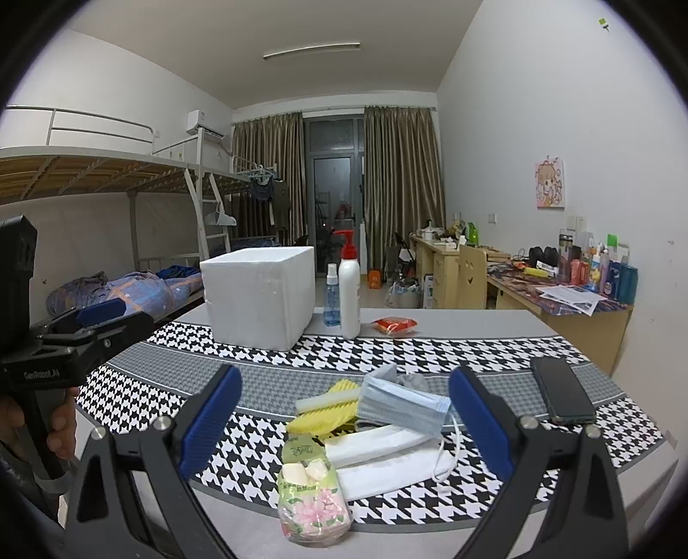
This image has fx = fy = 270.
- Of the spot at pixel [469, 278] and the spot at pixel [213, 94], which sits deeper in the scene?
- the spot at pixel [213, 94]
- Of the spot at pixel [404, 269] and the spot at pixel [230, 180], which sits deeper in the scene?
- the spot at pixel [404, 269]
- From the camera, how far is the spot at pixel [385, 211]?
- 12.3 feet
